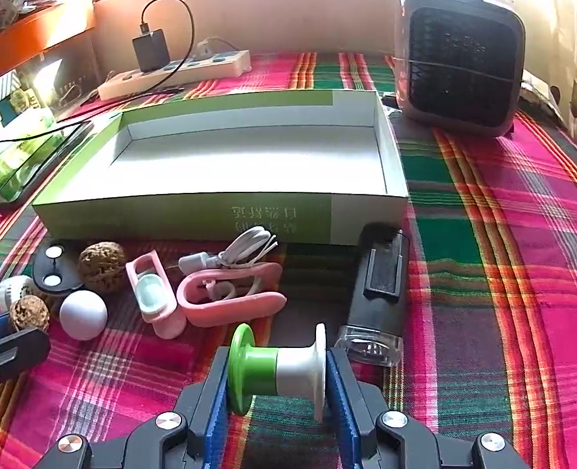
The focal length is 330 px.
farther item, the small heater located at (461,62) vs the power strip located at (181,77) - The power strip
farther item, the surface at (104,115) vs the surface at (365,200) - The surface at (104,115)
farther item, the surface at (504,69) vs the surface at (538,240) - The surface at (504,69)
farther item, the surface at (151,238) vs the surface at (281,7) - The surface at (281,7)
